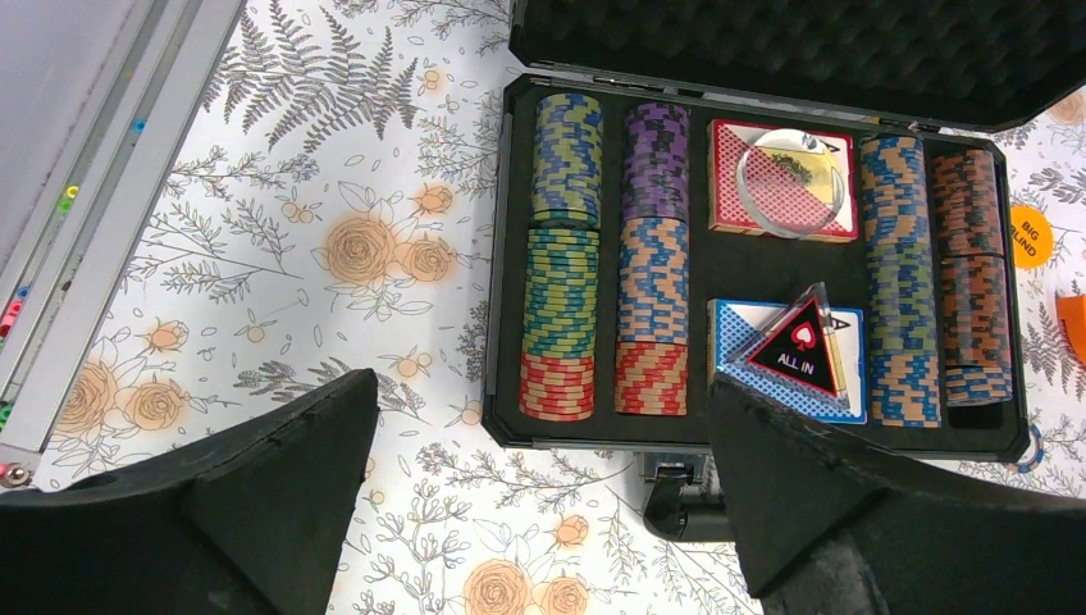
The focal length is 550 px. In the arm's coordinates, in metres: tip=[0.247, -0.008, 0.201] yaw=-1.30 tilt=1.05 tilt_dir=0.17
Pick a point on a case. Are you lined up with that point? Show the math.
Case: pixel (929, 64)
Going straight down, the gripper lands at: (495, 395)
Error right in the image ≈ 0.256 m
Error up in the image ≈ 0.197 m
Image right, in the arm's axes = (cos(yaw), sin(yaw)) = (cos(-1.30), sin(-1.30)) = (0.267, -0.964)
Image up, in the arm's axes = (-sin(yaw), cos(yaw)) = (0.964, 0.267)
Move = error right × image right + error up × image up = 0.256 × (0.267, -0.964) + 0.197 × (0.964, 0.267) = (0.258, -0.194) m
New position = tip + move = (0.247, -0.008) + (0.258, -0.194) = (0.505, -0.202) m
Length of the move = √(0.258² + (-0.194)²) = 0.323 m
Lined up (within 0.02 m)? 0.323 ≥ 0.02, so no
